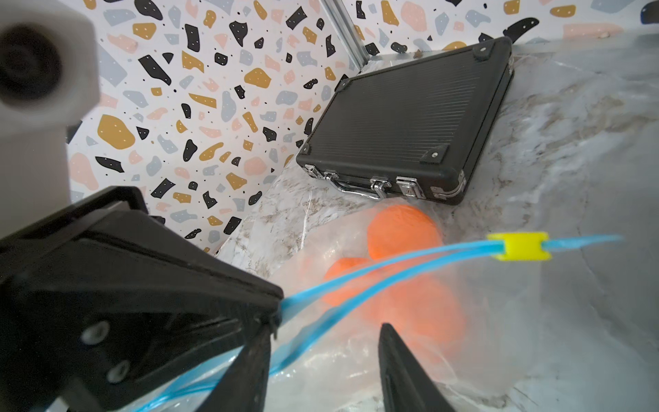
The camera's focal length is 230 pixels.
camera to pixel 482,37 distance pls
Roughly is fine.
The estimated depth of pixel 482,37 from the camera is 40 centimeters.
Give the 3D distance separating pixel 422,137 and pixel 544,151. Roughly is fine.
The straight-line distance between pixel 422,137 and pixel 544,151 is 13 centimeters.
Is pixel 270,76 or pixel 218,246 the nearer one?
Of pixel 270,76 and pixel 218,246, the camera is closer to pixel 270,76.
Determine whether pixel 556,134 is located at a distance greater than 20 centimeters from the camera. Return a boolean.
true
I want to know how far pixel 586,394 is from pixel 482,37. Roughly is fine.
The 3D distance between pixel 586,394 and pixel 482,37 comes to 47 centimeters.
